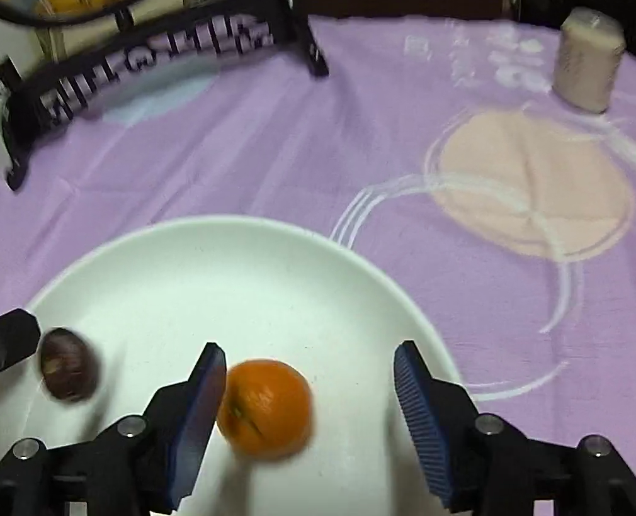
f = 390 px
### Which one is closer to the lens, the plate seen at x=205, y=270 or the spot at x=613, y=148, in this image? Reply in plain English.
That's the plate seen at x=205, y=270.

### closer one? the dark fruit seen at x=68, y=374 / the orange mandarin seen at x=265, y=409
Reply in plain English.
The orange mandarin, I think.

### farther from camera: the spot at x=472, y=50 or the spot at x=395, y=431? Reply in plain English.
It would be the spot at x=472, y=50.

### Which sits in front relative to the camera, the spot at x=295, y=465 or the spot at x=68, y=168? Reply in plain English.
It's the spot at x=295, y=465.

